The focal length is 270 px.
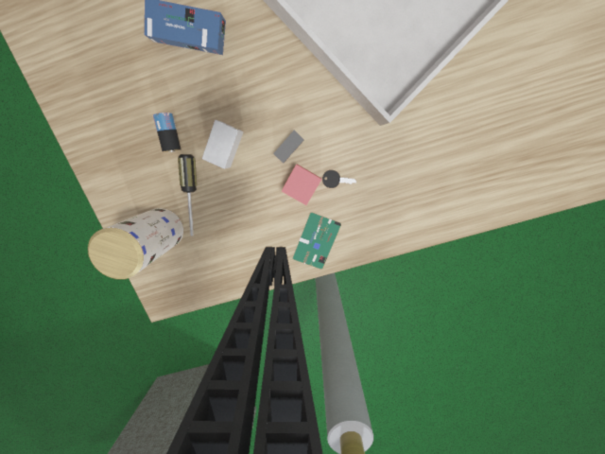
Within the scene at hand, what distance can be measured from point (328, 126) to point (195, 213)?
0.808ft

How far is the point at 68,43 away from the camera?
37.5cm

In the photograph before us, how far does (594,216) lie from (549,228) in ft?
0.67

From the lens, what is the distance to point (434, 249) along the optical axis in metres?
1.35

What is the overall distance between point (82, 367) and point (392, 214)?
77.93 inches

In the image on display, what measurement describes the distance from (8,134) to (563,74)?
189.1 cm

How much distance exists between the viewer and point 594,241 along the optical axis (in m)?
1.33

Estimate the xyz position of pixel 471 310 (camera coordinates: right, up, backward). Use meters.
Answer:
(0.888, -0.440, -1.443)

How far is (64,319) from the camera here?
1482mm

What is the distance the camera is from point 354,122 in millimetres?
398

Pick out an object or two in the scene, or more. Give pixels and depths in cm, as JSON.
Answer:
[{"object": "battery", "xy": [166, 131], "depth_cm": 38.0}, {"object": "screwdriver", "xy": [187, 181], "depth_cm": 40.1}, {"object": "block", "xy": [288, 147], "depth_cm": 38.9}, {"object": "can", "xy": [134, 242], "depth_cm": 32.4}, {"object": "card", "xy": [317, 240], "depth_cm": 44.6}, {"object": "key", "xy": [335, 179], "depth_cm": 41.7}]

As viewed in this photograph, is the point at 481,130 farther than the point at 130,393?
No

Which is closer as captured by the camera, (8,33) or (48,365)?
(8,33)

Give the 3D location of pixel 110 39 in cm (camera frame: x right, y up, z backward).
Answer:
(-26.1, 25.5, -37.3)

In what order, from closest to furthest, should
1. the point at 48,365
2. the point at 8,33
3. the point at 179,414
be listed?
the point at 8,33 → the point at 179,414 → the point at 48,365

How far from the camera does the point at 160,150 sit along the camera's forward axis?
0.41 metres

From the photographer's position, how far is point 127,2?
1.184 ft

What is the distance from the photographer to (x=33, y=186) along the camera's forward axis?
1.29 meters
